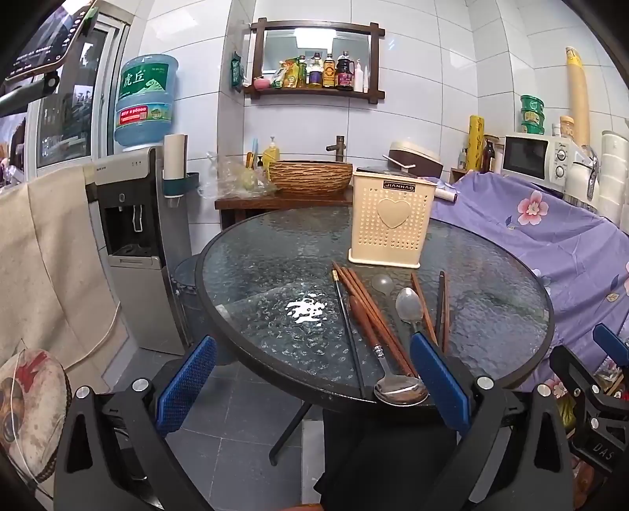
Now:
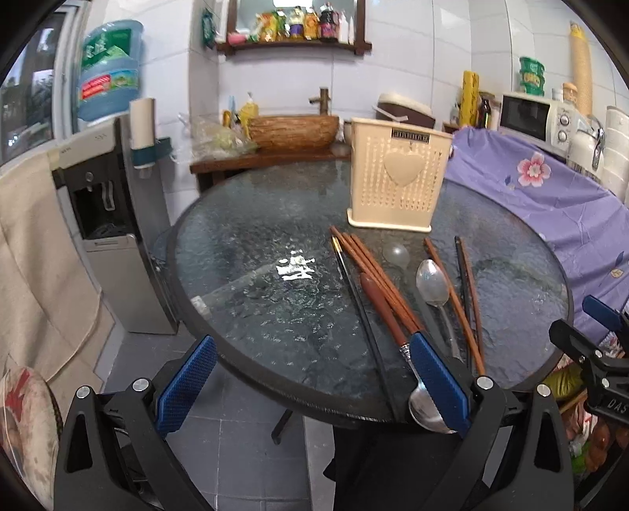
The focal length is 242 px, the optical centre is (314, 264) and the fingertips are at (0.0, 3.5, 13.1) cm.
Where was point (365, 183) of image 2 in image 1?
[362, 226]
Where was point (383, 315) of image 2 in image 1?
[364, 326]
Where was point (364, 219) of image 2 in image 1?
[361, 256]
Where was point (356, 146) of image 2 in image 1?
[355, 195]
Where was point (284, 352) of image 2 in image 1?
[284, 346]
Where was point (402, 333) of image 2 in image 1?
[376, 338]
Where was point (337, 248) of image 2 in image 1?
[335, 277]
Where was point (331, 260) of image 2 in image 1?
[329, 287]
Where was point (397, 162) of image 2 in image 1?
[388, 208]
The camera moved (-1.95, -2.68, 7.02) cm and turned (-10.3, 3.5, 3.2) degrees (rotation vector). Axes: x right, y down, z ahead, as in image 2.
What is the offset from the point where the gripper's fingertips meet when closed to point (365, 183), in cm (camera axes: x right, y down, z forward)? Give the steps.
Same point in image 1: (362, 226)
Lens distortion: too large to triangulate
Depth ≈ 31.7 cm
Right of the camera ≈ 7.1 cm
Down from the camera ≈ -11.2 cm
From the fingertips = (right, down, depth) - fingertips = (7.1, -11.2, 31.7) - (0.0, 3.5, 13.1) = (7.1, -14.7, 18.6) cm
Would the fingertips close on that exact spot? no
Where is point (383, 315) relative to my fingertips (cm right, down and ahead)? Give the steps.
Same point in image 1: (364, 326)
Lens distortion: small
Without the rotation = (364, 326) rotated by (10.3, -3.5, -3.2) degrees = (350, 278)
Parallax in y = 278 - 315 = -37 px
Pixels from centre = 278 - 264 = 14 px
Depth = (focal length · move down - pixels from centre · move ahead) / parallax = (242 · (-2.68) - 14 · 7.02) / (-37) = (-648.56 - 98.28) / (-37) = -746.84 / (-37) = 20.2 cm
Right of the camera ≈ 6.1 cm
Down from the camera ≈ 4.4 cm
From the fingertips = (right, down, depth) - fingertips = (6.1, 4.4, 20.2) - (0.0, 3.5, 13.1) = (6.1, 0.9, 7.1) cm
Would the fingertips close on that exact spot? no
